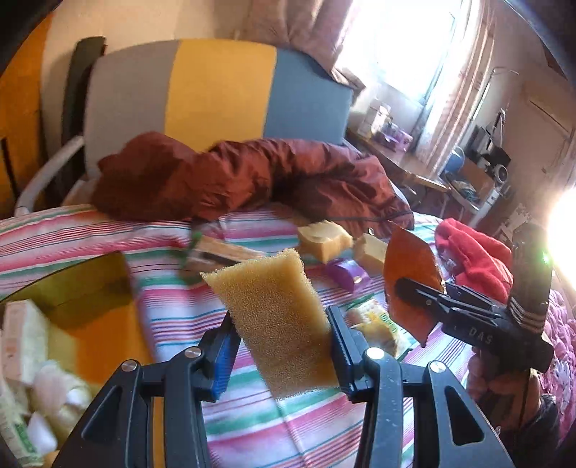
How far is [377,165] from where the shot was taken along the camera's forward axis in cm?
43.5

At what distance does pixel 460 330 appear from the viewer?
0.377 feet

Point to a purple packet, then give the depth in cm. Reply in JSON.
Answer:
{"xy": [345, 273], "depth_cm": 30.8}

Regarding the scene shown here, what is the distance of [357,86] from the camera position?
729 mm

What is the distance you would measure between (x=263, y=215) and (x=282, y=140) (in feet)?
0.446

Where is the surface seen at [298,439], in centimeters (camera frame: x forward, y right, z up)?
(16.1, 1.5, -18.4)

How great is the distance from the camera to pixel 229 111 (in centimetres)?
68.8

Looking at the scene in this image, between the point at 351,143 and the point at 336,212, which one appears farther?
the point at 351,143

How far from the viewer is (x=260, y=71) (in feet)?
2.043

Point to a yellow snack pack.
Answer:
(374, 320)

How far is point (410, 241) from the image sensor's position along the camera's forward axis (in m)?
0.188

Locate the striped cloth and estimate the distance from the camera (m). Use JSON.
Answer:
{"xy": [172, 313], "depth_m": 0.225}

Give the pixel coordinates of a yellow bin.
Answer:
(86,288)

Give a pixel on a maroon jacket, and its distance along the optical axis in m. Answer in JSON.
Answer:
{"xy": [234, 179], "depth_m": 0.294}

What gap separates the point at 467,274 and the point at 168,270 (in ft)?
1.962

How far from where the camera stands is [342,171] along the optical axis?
1.300 feet

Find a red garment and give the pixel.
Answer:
(475,255)

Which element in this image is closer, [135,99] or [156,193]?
[156,193]

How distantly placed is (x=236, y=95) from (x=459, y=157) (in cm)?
188.6

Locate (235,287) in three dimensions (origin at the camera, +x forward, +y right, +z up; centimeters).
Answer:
(9.8, -2.1, -1.6)

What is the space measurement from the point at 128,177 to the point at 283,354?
31.9cm

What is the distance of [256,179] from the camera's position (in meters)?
0.331
